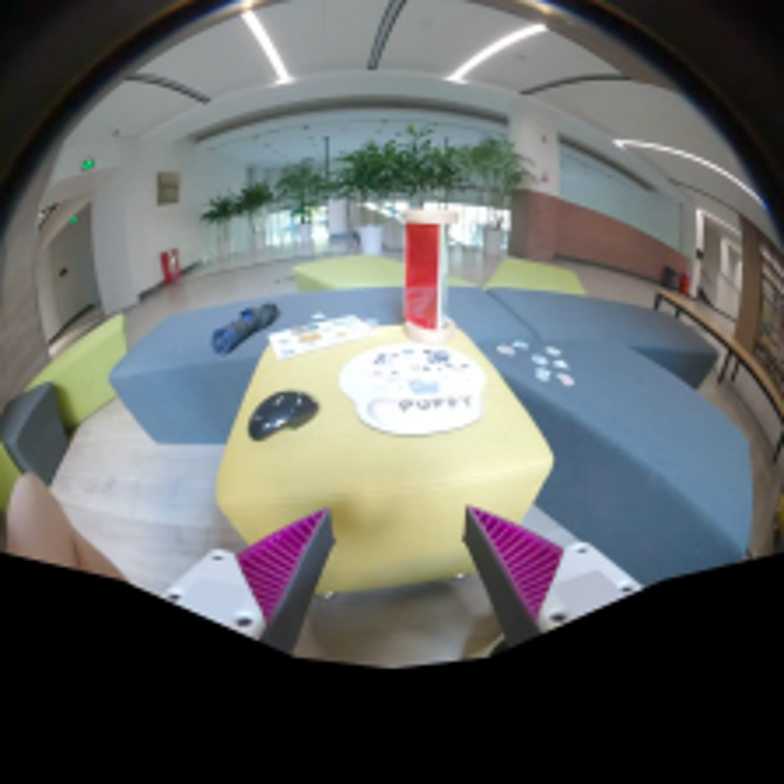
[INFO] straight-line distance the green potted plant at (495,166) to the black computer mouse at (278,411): 180.8 in.
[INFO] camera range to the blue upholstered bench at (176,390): 28.6 in.
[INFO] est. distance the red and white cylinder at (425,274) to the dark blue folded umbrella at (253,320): 19.0 in.
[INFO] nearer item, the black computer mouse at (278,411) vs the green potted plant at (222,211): The black computer mouse.
